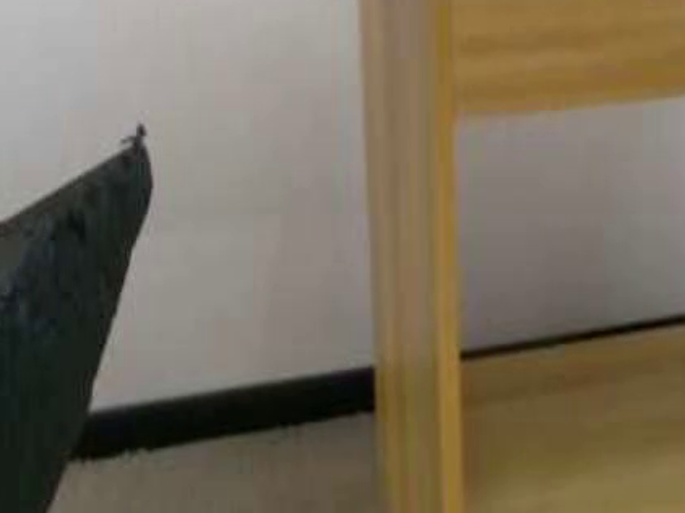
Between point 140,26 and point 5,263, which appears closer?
point 5,263

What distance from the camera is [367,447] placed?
1068 millimetres

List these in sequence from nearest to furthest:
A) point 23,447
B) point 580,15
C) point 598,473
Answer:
point 23,447 < point 580,15 < point 598,473

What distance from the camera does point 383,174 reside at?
0.785m

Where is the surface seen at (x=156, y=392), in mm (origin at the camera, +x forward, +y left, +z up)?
(1106, 248, -135)

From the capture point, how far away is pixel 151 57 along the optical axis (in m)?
1.019

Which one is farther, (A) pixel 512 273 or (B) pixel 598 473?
(A) pixel 512 273

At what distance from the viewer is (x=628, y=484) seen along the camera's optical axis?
77.1 cm

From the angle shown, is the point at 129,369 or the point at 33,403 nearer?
the point at 33,403

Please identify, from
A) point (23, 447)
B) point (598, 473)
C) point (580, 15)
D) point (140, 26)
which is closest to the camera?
point (23, 447)

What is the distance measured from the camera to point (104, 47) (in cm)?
101.2

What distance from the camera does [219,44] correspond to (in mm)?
1022

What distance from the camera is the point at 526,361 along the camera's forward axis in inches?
39.30

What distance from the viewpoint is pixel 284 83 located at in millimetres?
1040

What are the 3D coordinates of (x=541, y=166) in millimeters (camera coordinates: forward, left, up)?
(1088, -280, 96)

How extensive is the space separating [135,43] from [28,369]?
0.972 meters

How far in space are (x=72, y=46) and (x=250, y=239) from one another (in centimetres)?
29.0

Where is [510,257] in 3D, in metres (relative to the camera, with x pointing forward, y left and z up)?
(1.115, -0.240, 0.000)

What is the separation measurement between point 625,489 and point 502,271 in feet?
1.281

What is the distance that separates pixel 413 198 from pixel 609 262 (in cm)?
58.9

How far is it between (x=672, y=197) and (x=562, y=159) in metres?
0.180

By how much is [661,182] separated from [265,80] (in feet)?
1.889

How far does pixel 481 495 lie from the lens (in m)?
0.786
